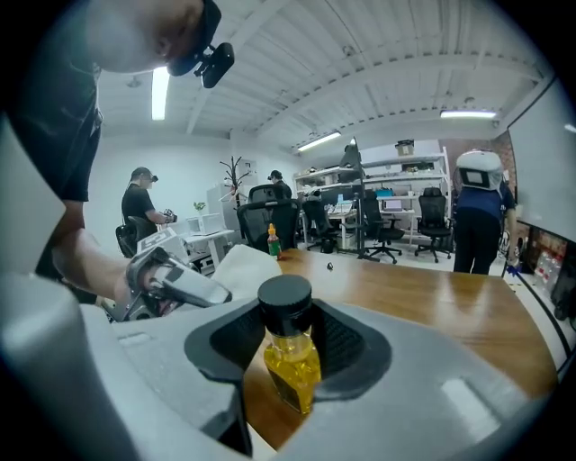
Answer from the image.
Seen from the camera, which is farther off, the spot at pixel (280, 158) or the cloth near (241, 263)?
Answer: The spot at pixel (280, 158).
